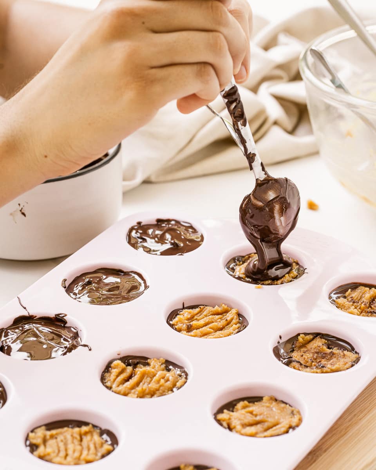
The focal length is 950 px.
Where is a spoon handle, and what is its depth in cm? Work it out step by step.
Pixel: (247, 139)
Edge pixels: (227, 85), (263, 178)
Size in the image = sqrt((263 - 227)**2 + (178 - 85)**2) = 100 px
Actual size ~ 5.2 cm
Depth = focal length * actual size / size in the image = 950 * 5.2 / 100 = 49.4 cm
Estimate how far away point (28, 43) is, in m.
0.637
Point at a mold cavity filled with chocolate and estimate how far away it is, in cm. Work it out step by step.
Pixel: (71, 442)
Edge pixels: (26, 442), (117, 443)
Size in the image = sqrt((117 - 26)**2 + (443 - 442)**2) = 91 px
Actual size ~ 4.1 cm
Depth = focal length * actual size / size in the image = 950 * 4.1 / 91 = 42.8 cm
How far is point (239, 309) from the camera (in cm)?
51.0
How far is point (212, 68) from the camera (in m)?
0.441
